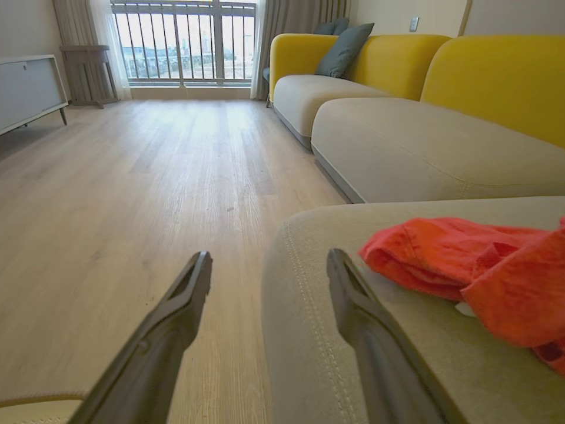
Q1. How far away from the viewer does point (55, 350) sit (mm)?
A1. Roughly 622 millimetres from the viewpoint.

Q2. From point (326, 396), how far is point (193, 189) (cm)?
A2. ~123.9 centimetres

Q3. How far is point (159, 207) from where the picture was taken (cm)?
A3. I'd estimate 120.2 centimetres.

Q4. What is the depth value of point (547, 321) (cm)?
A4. Depth: 20.3 centimetres.

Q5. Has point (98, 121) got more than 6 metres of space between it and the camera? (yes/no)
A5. no

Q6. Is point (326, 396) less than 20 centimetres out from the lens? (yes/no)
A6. no

